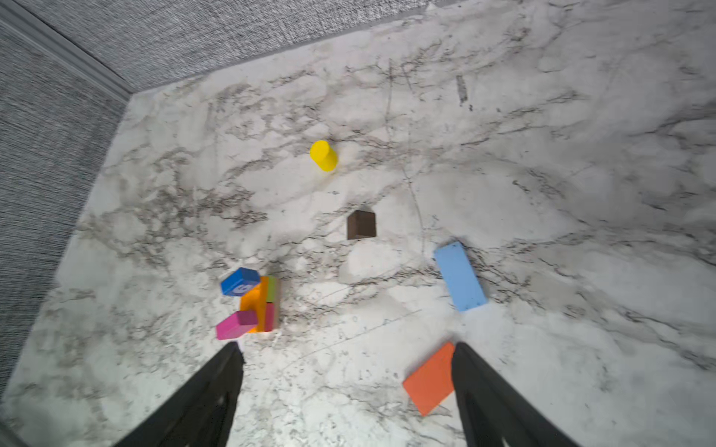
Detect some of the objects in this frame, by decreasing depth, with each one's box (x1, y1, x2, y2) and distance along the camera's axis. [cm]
- yellow cylinder: [310, 140, 338, 172]; 33.7 cm
- red block: [264, 303, 275, 332]; 30.0 cm
- brown cube: [347, 210, 376, 240]; 29.9 cm
- orange rectangular block: [240, 276, 268, 333]; 28.8 cm
- blue block: [221, 267, 261, 297]; 26.9 cm
- magenta block: [216, 310, 258, 340]; 25.3 cm
- blue block: [434, 242, 487, 312]; 23.9 cm
- orange rectangular block: [403, 342, 455, 416]; 22.8 cm

